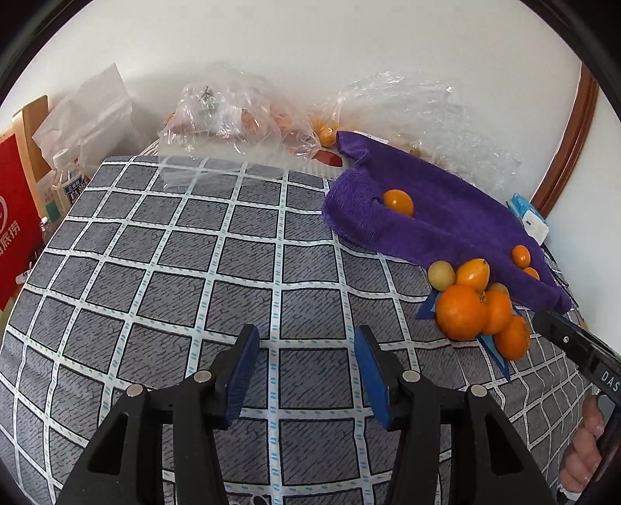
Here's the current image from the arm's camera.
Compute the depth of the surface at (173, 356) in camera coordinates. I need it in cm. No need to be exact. 10 cm
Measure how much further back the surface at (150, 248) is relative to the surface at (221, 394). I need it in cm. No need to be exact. 7 cm
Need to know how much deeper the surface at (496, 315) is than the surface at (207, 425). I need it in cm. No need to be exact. 8 cm
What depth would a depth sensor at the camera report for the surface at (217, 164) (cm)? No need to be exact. 21 cm
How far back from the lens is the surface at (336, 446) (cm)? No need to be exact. 9 cm
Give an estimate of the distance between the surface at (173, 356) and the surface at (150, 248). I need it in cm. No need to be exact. 8 cm
